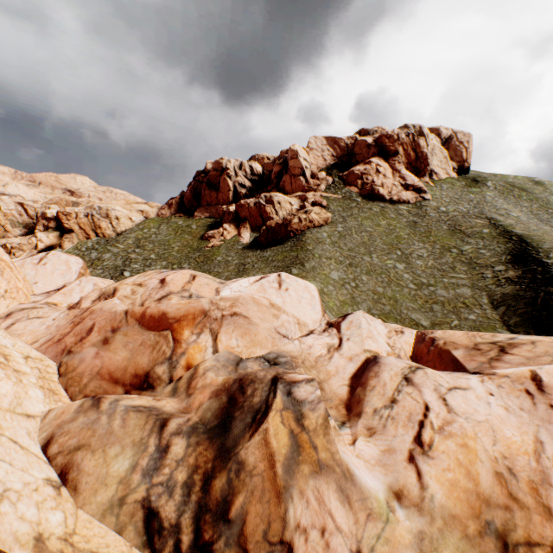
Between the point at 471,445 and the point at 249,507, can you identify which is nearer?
the point at 249,507

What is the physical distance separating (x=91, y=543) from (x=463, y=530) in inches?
258

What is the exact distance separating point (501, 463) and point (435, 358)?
6937 millimetres

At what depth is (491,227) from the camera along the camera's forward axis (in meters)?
39.1

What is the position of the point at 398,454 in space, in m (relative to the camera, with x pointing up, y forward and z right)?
(-4.06, 6.32, 2.79)

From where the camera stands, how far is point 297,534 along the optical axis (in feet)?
15.6

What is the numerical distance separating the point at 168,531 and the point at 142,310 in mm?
6165

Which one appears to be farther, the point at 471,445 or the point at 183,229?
the point at 183,229

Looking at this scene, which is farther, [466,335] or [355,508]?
[466,335]

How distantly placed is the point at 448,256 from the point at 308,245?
702 inches

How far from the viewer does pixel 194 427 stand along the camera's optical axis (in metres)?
6.04

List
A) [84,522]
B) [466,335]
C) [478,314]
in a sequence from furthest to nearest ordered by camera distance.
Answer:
1. [478,314]
2. [466,335]
3. [84,522]

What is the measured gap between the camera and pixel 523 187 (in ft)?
189

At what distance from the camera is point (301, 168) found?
52781 mm

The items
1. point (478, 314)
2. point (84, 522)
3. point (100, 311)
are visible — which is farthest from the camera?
point (478, 314)

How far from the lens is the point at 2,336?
7.91 meters

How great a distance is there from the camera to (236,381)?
7.04 metres

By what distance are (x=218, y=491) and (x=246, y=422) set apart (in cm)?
128

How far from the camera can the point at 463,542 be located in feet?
16.5

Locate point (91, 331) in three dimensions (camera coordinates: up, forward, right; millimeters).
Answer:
(-1888, 9516, -6378)

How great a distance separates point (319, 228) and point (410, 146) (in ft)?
98.4

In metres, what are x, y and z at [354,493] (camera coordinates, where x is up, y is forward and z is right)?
(-4.03, 5.12, 1.45)

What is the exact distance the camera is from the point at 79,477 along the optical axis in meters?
5.34
